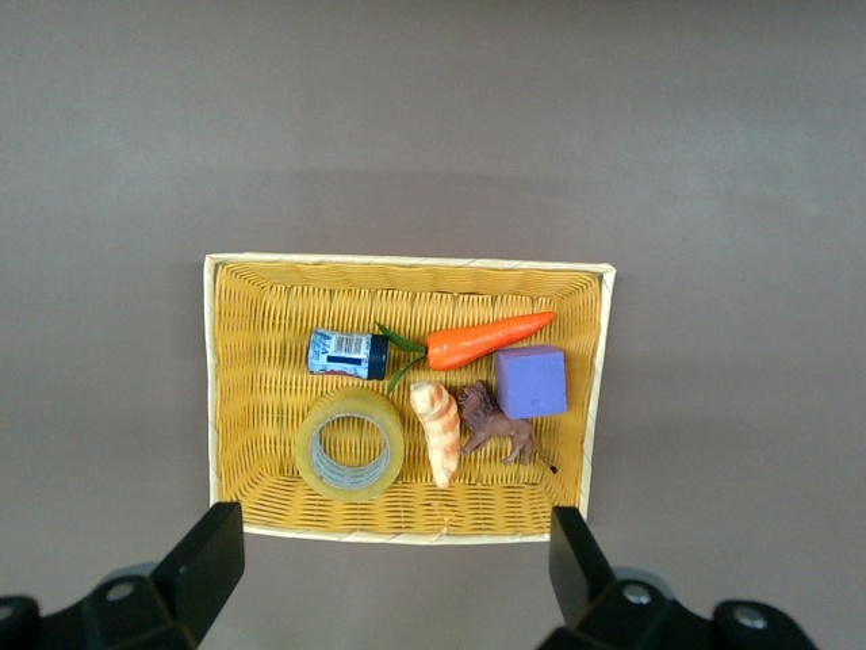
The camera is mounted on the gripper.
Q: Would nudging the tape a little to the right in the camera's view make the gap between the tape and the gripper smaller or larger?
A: smaller
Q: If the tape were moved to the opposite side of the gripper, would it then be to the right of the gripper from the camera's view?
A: yes
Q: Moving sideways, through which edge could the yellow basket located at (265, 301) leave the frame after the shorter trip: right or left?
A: left
